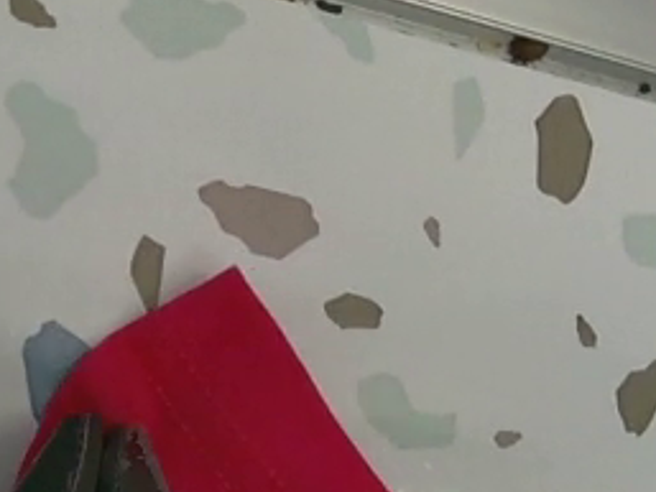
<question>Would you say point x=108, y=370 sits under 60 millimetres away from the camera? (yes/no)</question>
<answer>No.</answer>
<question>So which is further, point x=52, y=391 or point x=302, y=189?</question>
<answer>That would be point x=302, y=189.</answer>
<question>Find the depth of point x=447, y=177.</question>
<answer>Maybe 183 millimetres.</answer>
